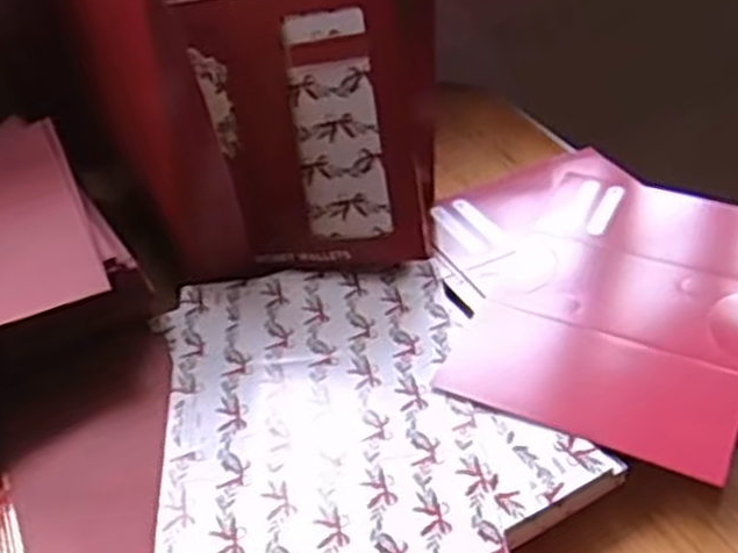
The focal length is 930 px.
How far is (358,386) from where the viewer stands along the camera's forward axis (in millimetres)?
553

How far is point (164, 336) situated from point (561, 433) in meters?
0.260

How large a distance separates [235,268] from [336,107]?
13.3 cm

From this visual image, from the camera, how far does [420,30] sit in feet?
2.822

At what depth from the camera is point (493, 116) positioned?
877 mm

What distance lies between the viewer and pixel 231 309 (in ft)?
2.035

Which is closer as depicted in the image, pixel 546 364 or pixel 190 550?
pixel 190 550

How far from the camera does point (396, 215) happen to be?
0.614 meters

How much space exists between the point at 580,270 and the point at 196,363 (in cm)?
26.1

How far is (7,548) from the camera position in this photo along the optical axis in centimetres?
49.5

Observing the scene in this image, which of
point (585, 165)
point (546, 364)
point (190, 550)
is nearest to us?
point (190, 550)

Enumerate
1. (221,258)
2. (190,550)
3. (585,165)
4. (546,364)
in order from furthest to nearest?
(585,165) → (221,258) → (546,364) → (190,550)

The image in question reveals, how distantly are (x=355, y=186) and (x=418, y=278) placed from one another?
7.6 cm

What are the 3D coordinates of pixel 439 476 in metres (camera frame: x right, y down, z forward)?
(0.039, 0.109, 0.499)

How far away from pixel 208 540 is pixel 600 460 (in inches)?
8.32

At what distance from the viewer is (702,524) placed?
49.9 cm

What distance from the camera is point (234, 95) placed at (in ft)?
2.059

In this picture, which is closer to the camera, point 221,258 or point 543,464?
point 543,464

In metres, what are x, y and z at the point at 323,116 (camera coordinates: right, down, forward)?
(-0.029, -0.104, 0.610)

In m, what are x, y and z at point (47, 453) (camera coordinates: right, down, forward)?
(-0.182, 0.101, 0.542)

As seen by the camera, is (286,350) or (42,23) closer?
(286,350)

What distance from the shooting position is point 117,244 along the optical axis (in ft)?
1.958

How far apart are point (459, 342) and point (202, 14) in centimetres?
26.9
